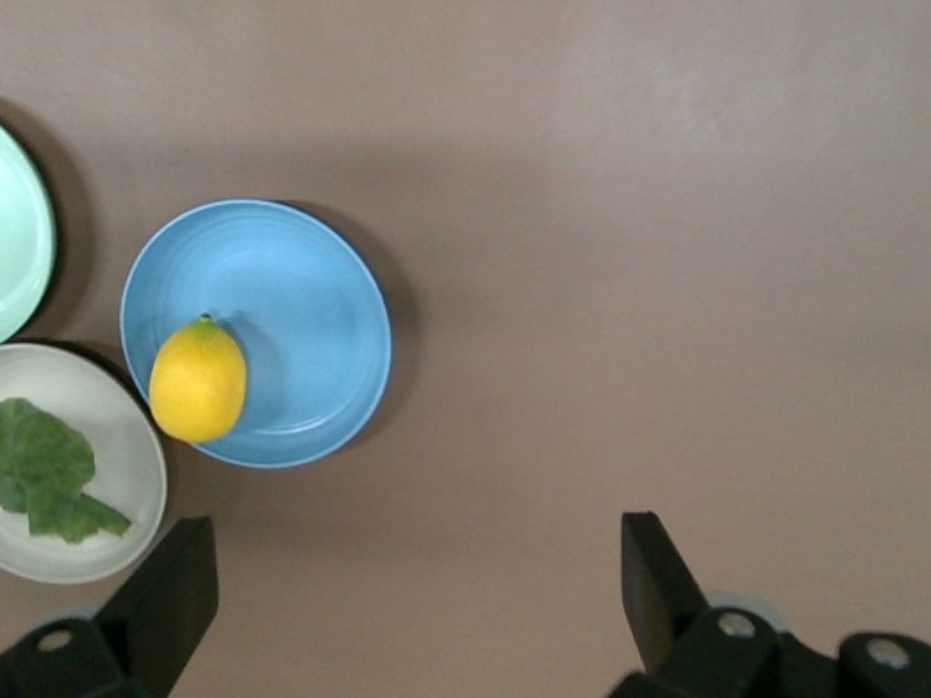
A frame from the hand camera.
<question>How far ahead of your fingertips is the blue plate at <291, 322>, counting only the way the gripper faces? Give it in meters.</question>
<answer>0.347 m.</answer>
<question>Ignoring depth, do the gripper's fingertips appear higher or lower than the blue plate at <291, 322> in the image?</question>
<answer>Lower.</answer>
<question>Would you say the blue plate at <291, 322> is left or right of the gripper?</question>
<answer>Left.</answer>
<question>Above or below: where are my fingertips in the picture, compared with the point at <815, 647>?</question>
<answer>Above.</answer>
